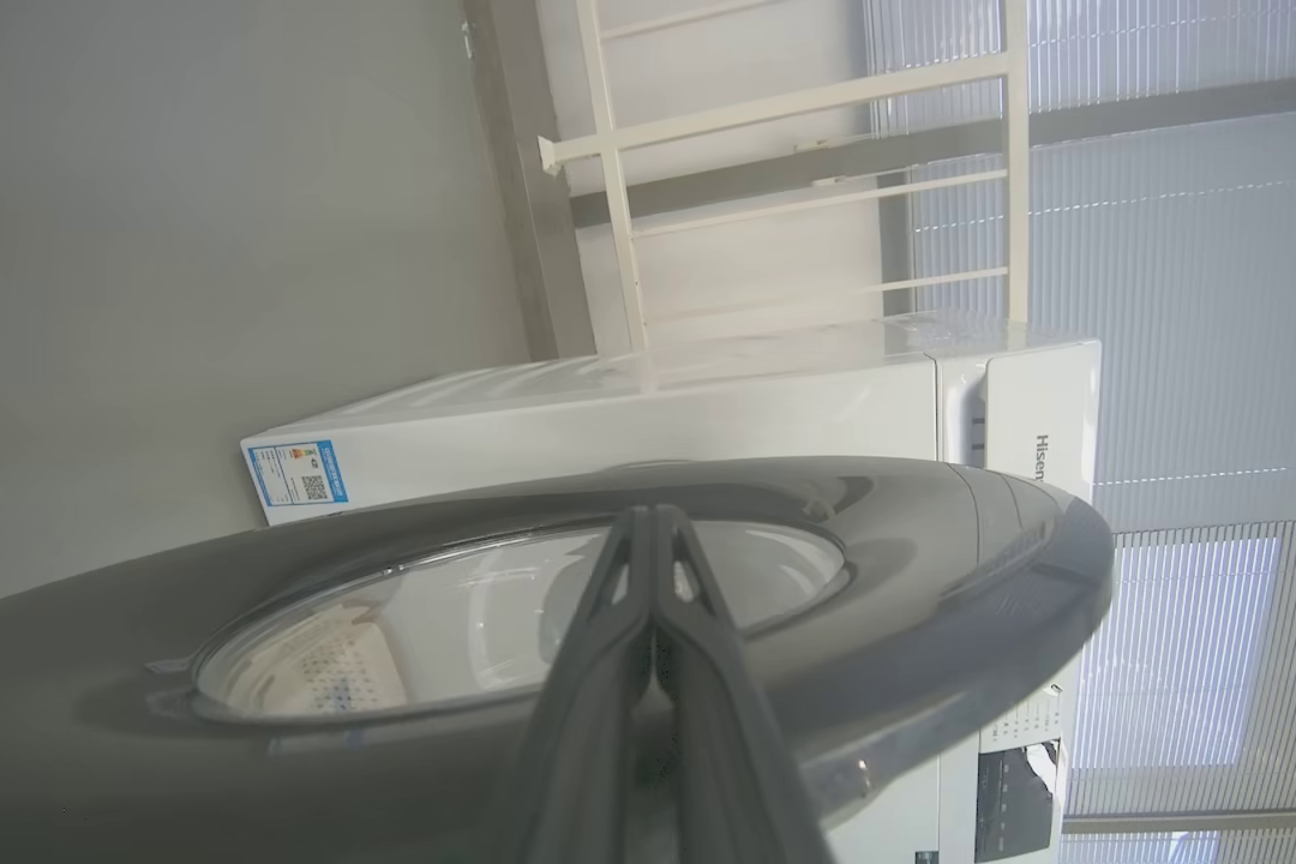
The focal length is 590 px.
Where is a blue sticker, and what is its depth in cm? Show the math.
Position in the image: (298, 475)
Edges: (295, 443), (300, 505)
Apparent size = sqrt((300 - 295)^2 + (505 - 443)^2) = 62 px
Real size ≈ 6.7 cm
Depth = focal length * real size / apparent size = 590 * 6.7 / 62 = 63.8 cm
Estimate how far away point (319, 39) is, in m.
0.720
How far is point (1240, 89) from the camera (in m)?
1.029
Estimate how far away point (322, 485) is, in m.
0.601
